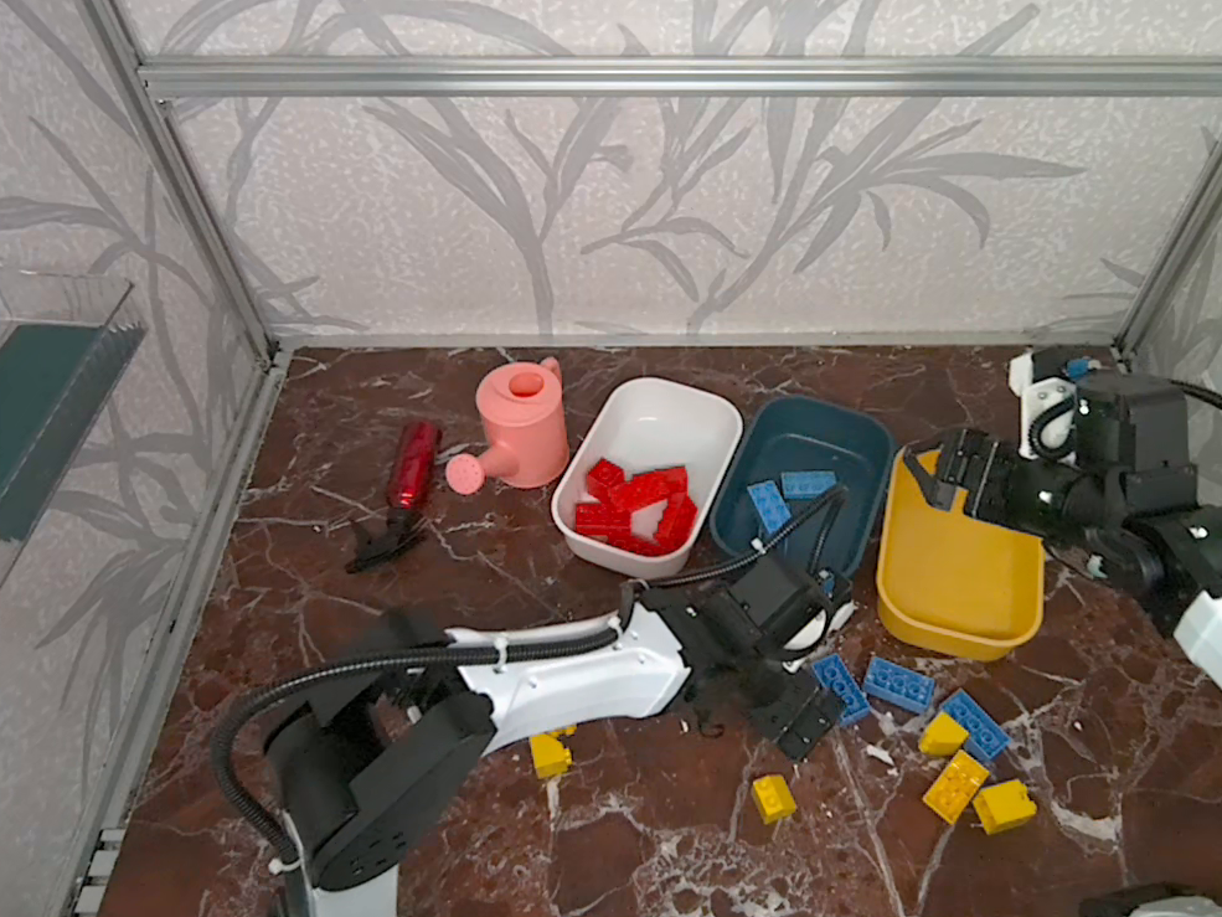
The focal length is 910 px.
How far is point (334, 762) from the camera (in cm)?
48.3
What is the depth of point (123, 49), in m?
0.92
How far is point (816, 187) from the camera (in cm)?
110.1
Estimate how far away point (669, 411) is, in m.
1.10
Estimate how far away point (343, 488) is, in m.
1.08
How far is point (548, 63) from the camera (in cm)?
96.7
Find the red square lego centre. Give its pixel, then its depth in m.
(604, 479), 1.039 m
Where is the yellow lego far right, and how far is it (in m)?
(1007, 804), 0.830 m
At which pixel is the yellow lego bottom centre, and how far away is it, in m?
(774, 800), 0.829 m
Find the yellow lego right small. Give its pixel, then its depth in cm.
(943, 735), 86.9 cm
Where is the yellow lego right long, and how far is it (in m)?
(950, 793), 0.849 m
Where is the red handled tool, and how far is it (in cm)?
(416, 451), 106.1 cm
